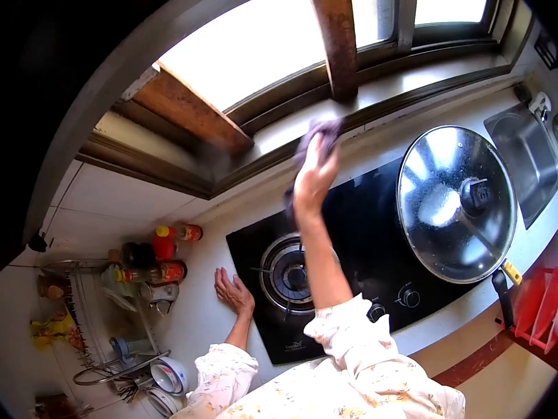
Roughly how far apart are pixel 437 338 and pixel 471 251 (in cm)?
31.0

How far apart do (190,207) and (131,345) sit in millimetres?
549

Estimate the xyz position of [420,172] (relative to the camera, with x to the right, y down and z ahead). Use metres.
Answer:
(0.360, -0.094, 0.456)

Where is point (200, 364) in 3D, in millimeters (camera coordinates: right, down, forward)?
(-151, 304, 322)

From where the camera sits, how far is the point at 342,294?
31.8 centimetres

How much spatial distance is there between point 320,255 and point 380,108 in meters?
0.317

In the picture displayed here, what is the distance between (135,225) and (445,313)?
92.7cm

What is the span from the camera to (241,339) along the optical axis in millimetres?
437

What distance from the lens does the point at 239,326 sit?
471 millimetres

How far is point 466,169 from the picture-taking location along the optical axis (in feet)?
0.933

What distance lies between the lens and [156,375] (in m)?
0.552

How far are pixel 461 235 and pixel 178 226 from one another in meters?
0.688

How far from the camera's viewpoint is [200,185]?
0.441 metres

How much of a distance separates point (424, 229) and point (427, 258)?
0.055 meters

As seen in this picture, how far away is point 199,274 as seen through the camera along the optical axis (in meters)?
0.626

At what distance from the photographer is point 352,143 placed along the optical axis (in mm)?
498

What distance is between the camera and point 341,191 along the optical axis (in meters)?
0.678

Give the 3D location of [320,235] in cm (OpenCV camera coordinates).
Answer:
(6.1, 3.9, 31.6)
